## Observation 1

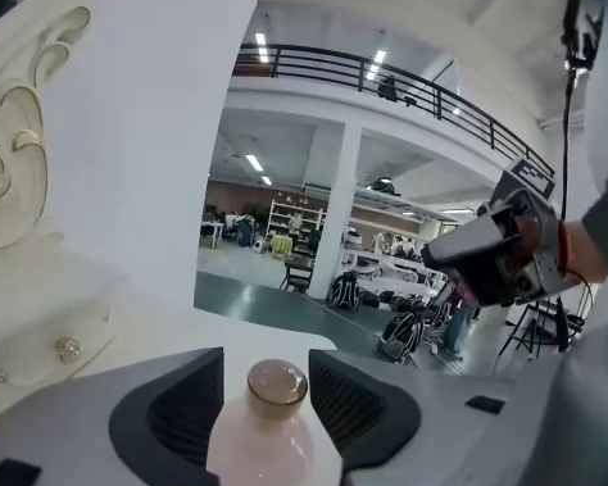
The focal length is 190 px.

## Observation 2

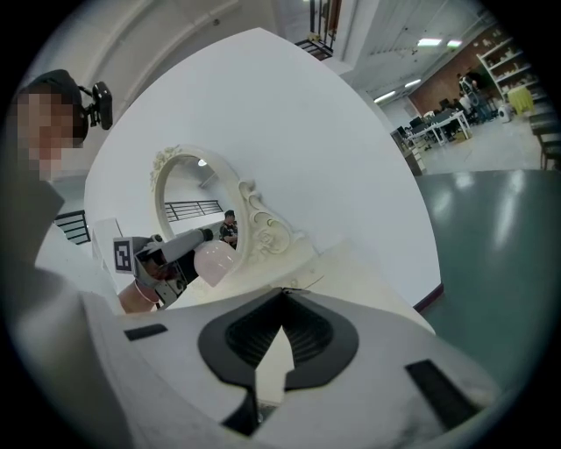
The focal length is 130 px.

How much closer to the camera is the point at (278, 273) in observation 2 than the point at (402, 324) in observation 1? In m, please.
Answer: 1.15 meters
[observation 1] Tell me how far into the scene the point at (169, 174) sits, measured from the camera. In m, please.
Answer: 0.40 meters
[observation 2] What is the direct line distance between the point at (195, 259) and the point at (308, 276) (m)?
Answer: 0.30 meters
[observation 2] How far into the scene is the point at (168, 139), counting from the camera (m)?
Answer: 0.48 meters
